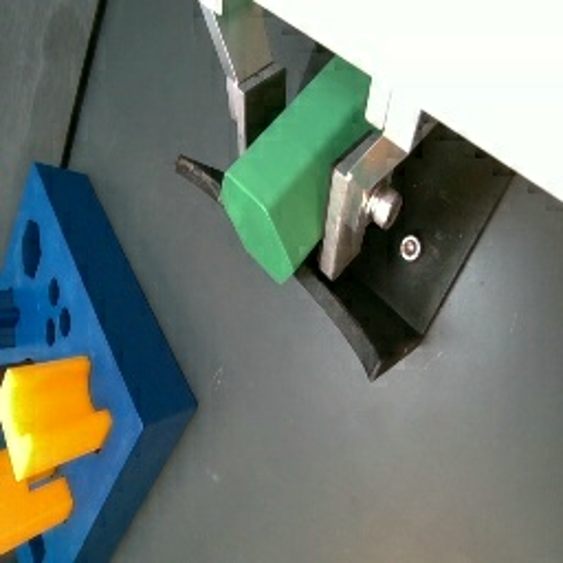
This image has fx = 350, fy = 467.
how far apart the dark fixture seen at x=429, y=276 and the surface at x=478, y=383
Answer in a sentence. Measured in 3D, the distance from the dark fixture seen at x=429, y=276 to the surface at x=478, y=383 is 0.044 metres.
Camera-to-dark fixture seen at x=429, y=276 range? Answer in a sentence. The dark fixture seen at x=429, y=276 sits 0.169 metres from the camera.
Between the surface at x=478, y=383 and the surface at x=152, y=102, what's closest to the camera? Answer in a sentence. Comparing the surface at x=478, y=383 with the surface at x=152, y=102, the nearer to the camera is the surface at x=478, y=383.
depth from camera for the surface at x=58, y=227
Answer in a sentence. Relative to the camera, the surface at x=58, y=227 sits at a depth of 0.288 metres.
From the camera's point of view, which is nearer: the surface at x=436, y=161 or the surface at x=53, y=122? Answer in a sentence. Of the two, the surface at x=436, y=161 and the surface at x=53, y=122, the one nearest the camera is the surface at x=436, y=161.
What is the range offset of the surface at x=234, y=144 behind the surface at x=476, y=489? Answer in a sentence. The additional distance from the camera to the surface at x=234, y=144, beyond the surface at x=476, y=489, is 0.083 metres.
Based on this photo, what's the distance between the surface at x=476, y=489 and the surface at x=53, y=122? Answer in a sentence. Between the surface at x=476, y=489 and the surface at x=53, y=122, the distance is 0.432 metres.
